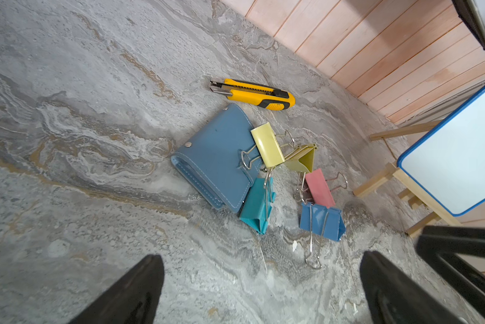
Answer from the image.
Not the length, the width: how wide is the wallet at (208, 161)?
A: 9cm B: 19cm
A

